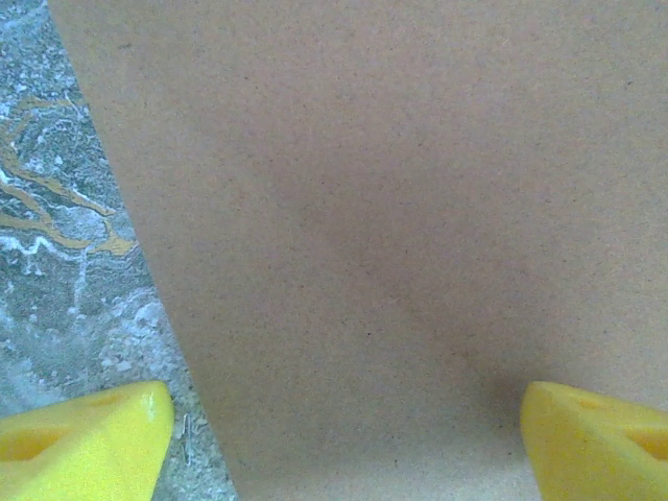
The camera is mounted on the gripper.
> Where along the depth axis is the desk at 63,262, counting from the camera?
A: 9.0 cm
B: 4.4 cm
A: 9.0 cm
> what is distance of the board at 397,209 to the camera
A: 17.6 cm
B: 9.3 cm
B: 9.3 cm
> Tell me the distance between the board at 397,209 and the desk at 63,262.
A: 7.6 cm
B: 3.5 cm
A: 7.6 cm
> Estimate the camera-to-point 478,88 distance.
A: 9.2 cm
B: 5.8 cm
A: 9.2 cm
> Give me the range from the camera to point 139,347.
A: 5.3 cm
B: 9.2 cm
B: 9.2 cm
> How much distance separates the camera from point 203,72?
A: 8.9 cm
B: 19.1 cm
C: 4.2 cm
A: 8.9 cm
